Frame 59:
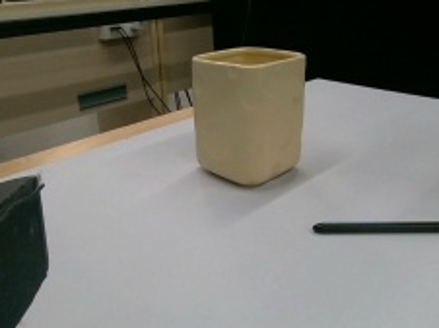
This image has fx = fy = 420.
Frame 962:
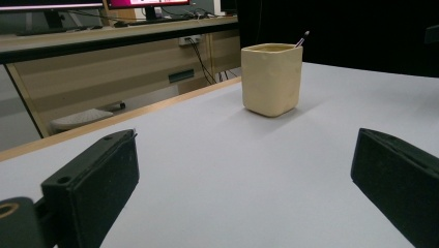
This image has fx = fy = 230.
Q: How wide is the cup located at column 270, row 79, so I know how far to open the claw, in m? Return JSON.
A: {"answer_m": 0.099}
